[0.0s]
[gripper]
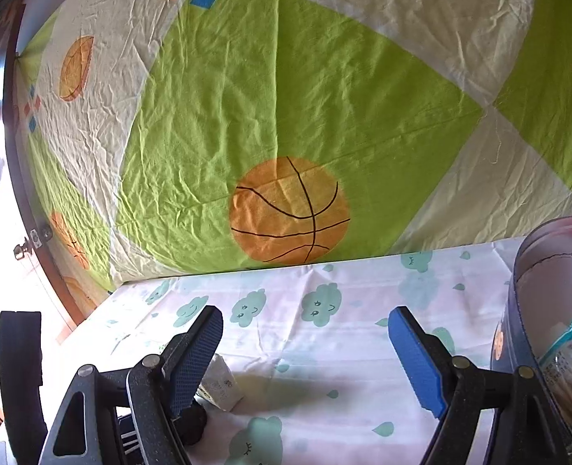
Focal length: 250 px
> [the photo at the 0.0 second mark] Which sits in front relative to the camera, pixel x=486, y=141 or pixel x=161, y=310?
pixel x=486, y=141
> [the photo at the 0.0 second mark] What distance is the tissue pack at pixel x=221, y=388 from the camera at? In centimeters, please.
16.0 cm
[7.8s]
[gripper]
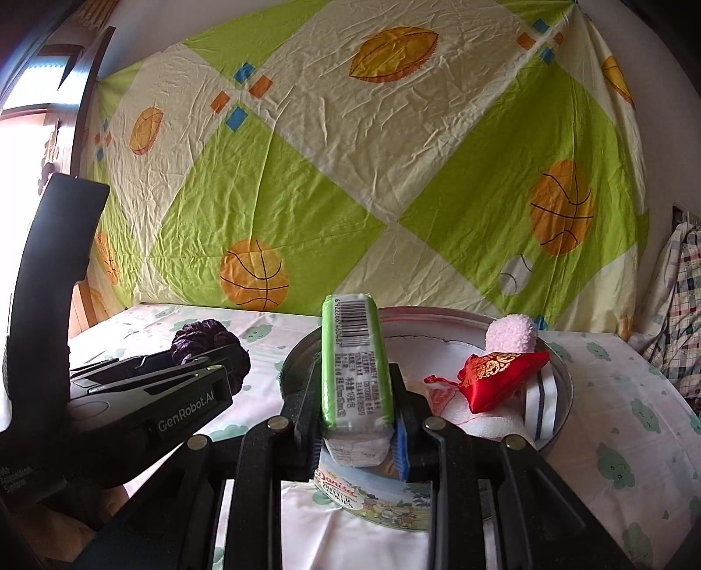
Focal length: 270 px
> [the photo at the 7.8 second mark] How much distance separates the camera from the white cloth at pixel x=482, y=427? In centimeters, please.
16.7 cm
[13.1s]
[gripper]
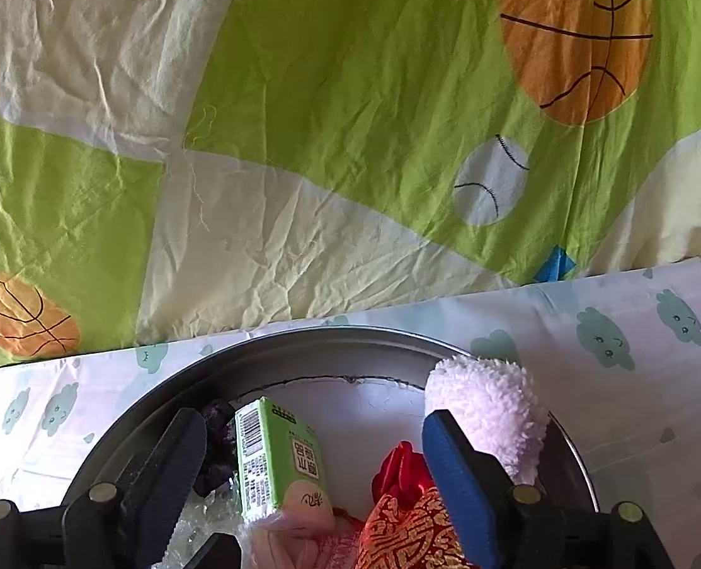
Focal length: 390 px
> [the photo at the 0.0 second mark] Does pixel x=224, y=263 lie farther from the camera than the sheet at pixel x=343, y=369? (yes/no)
yes
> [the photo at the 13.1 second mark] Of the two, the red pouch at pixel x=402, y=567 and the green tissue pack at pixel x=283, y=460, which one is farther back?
the green tissue pack
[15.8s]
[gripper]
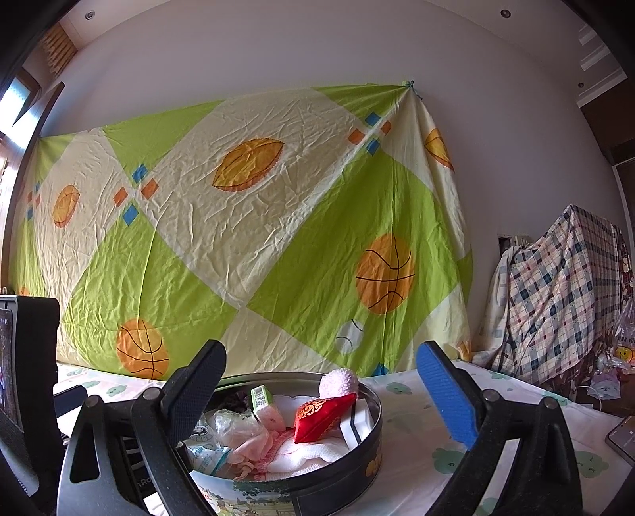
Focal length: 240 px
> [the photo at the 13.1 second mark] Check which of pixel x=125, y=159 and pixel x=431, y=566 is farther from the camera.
pixel x=125, y=159
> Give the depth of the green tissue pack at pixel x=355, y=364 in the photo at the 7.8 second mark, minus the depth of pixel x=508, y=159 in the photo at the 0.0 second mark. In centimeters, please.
-10.5 cm
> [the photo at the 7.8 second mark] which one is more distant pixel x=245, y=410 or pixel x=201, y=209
pixel x=201, y=209
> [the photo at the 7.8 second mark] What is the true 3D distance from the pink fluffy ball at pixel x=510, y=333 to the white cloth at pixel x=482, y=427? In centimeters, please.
12.7 cm
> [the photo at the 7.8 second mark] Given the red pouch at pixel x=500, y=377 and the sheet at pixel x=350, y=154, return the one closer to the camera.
the red pouch
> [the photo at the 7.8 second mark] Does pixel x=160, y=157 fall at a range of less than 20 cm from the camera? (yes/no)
no
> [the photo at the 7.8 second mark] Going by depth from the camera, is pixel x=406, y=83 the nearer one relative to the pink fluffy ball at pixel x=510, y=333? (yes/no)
no
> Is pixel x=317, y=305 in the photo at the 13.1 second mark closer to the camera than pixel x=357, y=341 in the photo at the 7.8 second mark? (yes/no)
no
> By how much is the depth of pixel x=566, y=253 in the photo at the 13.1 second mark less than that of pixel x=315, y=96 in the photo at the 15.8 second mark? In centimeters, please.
18.3 cm
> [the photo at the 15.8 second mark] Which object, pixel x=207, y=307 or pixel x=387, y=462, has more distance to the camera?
pixel x=207, y=307
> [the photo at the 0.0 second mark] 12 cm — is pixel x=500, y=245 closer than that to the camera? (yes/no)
no
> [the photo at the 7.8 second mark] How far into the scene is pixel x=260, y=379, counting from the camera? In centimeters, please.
31.5 cm
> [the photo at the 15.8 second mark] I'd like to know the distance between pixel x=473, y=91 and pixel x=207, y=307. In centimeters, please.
107.9 cm
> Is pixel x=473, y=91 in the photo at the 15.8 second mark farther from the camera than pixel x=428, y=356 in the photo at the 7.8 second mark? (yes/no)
yes
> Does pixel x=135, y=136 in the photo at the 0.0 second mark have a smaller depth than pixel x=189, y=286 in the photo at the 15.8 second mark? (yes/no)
yes
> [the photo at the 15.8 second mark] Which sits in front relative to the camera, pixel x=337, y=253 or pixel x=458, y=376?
pixel x=458, y=376
